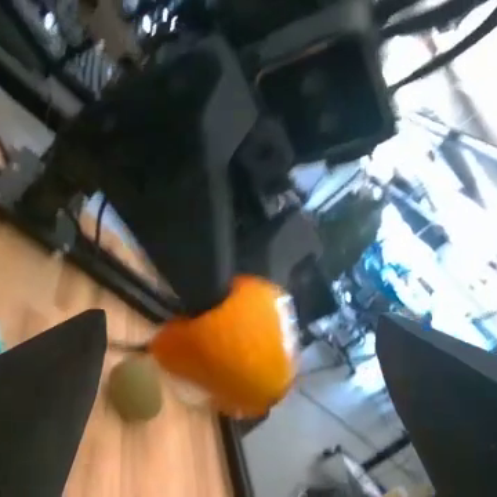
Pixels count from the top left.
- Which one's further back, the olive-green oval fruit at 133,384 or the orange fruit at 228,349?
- The olive-green oval fruit.
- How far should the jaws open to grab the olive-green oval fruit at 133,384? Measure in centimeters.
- 5.7 cm.
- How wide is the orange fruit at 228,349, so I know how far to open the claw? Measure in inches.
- 0.9 in.
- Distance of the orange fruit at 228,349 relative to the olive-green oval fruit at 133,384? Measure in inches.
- 16.4 in.
